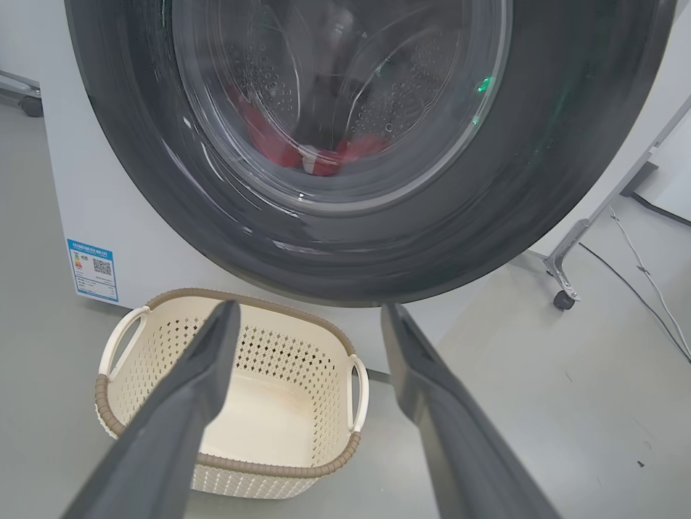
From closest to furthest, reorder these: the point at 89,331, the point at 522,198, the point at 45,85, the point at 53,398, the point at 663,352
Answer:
the point at 522,198 → the point at 45,85 → the point at 53,398 → the point at 89,331 → the point at 663,352

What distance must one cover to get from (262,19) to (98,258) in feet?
1.264

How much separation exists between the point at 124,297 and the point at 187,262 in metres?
0.146

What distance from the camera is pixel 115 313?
564mm

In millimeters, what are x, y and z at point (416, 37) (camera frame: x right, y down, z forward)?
(72, -224, 372)

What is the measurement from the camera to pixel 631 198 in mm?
3100

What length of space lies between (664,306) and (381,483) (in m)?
1.552

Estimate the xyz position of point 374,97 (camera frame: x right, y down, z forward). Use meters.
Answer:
(0.033, -0.186, 0.422)

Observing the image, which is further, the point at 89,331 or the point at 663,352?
the point at 663,352

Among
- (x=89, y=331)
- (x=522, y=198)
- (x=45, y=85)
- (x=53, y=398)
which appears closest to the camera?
(x=522, y=198)

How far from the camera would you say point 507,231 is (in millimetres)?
321

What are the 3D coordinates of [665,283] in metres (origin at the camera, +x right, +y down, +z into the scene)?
(1.479, 0.110, 1.700)

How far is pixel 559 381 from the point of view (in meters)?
0.853

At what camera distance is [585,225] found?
3.780 feet

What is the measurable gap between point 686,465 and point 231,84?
3.816ft

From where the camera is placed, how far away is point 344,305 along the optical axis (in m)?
0.390

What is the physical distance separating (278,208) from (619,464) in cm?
83.7

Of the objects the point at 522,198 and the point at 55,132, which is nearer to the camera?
the point at 522,198

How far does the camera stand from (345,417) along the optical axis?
425mm

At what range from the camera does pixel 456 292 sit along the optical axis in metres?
0.513

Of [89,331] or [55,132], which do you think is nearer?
[55,132]

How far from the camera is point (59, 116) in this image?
375 mm

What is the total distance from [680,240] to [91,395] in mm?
3386
